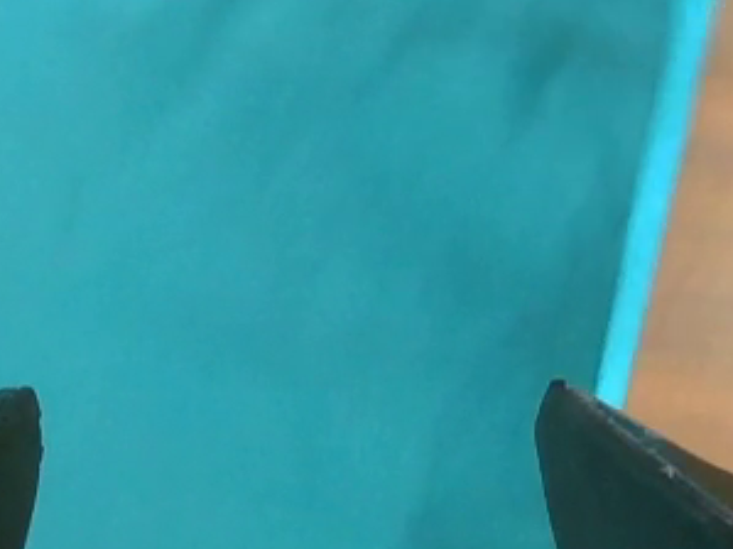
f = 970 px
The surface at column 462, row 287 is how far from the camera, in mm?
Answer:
279
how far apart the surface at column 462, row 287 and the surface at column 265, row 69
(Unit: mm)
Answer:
83
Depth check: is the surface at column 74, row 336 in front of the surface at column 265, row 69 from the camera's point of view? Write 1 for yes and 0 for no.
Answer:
0
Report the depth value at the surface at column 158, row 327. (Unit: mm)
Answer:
304
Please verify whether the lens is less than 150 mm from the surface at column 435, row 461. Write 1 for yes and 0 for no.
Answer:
0
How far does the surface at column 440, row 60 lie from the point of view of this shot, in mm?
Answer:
258
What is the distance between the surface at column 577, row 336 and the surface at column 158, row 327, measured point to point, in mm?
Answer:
129
